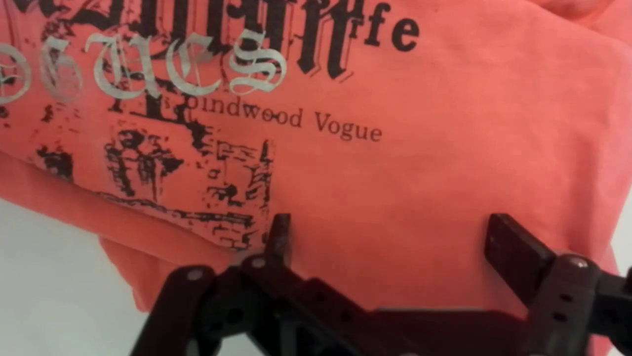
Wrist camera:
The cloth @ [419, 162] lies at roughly 15 cm from the camera.
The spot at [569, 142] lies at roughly 15 cm from the camera.
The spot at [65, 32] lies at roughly 14 cm from the camera.
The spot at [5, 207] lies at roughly 20 cm from the camera.
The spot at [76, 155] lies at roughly 15 cm from the camera.
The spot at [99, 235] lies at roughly 17 cm from the camera.
